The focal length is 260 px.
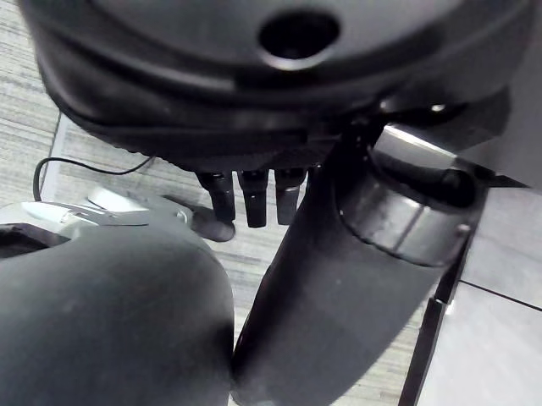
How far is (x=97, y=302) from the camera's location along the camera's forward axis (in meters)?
0.068

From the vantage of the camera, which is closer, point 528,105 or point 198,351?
point 198,351

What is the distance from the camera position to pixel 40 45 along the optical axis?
47 mm

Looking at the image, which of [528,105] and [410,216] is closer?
[410,216]

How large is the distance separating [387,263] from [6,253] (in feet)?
0.487

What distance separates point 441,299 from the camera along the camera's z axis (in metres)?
0.737

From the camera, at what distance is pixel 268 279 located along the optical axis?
0.298ft

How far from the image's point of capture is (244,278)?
2.144 ft

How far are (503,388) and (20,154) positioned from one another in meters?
1.136

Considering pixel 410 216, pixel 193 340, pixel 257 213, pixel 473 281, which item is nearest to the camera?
pixel 410 216

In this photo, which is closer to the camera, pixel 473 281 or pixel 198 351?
pixel 198 351

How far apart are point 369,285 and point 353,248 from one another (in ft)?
0.039

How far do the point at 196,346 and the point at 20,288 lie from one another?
4.9 centimetres

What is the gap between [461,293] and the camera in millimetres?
682

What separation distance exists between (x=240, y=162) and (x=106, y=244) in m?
0.058

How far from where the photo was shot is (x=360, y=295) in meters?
0.068

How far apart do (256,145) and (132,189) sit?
1.972ft

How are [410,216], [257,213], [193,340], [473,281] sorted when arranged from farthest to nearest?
[473,281] > [257,213] > [193,340] > [410,216]

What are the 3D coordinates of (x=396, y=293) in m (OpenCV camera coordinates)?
(0.030, 0.021, 0.067)

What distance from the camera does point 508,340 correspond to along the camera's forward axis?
55.0cm

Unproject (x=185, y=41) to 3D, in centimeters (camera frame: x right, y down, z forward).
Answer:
(-1.7, -3.0, 4.5)

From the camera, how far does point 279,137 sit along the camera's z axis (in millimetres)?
68

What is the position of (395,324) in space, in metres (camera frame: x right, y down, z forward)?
(0.032, 0.032, 0.074)
